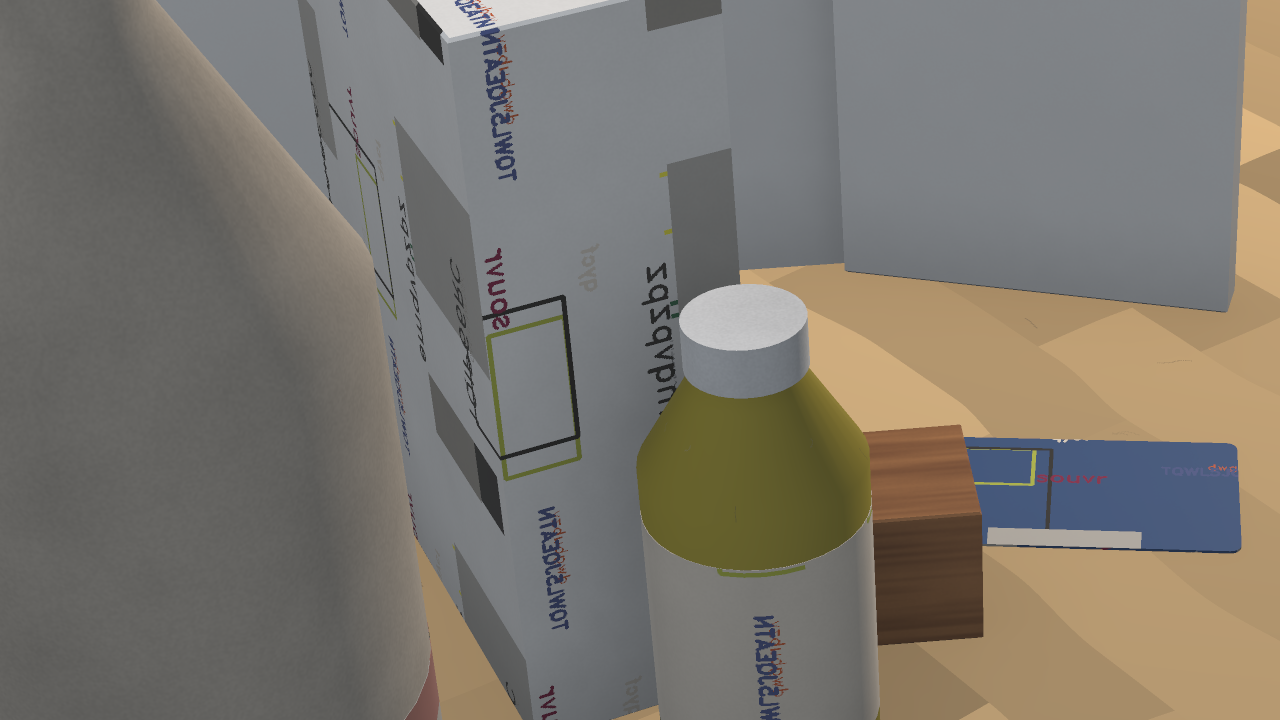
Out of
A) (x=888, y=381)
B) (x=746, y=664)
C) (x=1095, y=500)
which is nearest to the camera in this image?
(x=746, y=664)

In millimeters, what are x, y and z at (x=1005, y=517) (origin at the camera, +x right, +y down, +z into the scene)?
(105, 45, 774)

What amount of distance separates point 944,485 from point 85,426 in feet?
1.15

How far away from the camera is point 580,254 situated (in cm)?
63.9

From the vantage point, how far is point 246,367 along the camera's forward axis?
0.42m

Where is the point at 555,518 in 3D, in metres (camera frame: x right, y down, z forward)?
(-0.021, 0.039, 0.673)

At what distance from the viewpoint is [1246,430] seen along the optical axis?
2.636 ft

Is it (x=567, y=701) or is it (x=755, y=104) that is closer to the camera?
(x=567, y=701)

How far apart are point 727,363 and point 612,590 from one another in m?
0.10

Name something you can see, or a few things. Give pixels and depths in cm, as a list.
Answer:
- card (1107,494): 78.0 cm

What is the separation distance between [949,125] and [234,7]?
229 millimetres

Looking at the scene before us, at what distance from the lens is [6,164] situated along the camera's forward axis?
1.344ft

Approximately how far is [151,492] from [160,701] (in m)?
0.04

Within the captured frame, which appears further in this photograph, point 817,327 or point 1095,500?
point 817,327

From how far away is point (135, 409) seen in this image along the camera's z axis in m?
0.41

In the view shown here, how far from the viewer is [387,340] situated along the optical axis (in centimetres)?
75.1

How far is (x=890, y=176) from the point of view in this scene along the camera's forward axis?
871mm

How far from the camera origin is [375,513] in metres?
0.45
